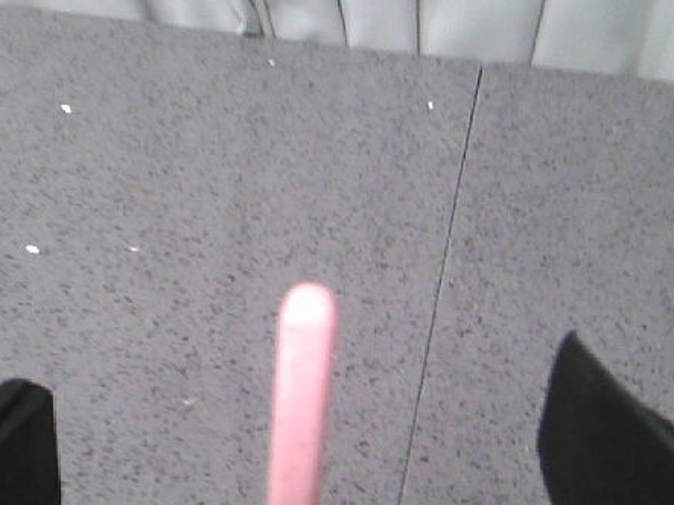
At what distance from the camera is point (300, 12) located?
489mm

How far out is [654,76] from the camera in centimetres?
47.5

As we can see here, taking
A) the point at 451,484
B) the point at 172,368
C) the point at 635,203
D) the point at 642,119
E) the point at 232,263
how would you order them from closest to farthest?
the point at 451,484 < the point at 172,368 < the point at 232,263 < the point at 635,203 < the point at 642,119

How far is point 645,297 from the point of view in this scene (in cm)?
36.5

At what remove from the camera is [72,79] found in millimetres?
475

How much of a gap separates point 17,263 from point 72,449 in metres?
0.113

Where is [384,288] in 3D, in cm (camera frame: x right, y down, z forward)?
(2.3, 1.7, 36.6)

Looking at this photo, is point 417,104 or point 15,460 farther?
point 417,104

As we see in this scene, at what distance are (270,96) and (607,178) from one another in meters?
0.201

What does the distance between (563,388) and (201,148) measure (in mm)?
350

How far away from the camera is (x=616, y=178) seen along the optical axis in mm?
417

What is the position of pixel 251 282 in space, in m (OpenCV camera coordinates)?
(-0.042, 0.015, 0.368)

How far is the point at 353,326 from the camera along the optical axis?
0.352 m

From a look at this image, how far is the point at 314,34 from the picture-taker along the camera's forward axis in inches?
19.60

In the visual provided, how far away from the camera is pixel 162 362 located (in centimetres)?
33.8

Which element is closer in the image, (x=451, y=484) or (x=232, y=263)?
(x=451, y=484)

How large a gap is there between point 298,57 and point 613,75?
19.7 cm

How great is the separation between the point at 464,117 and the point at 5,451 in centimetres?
38.8

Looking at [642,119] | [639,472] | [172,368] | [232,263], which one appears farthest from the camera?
[642,119]

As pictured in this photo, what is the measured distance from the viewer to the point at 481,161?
1.393 ft

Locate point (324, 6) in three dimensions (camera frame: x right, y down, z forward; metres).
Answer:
(-0.008, -0.159, 0.481)

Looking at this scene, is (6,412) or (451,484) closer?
(6,412)

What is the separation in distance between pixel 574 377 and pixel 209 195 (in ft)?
1.048
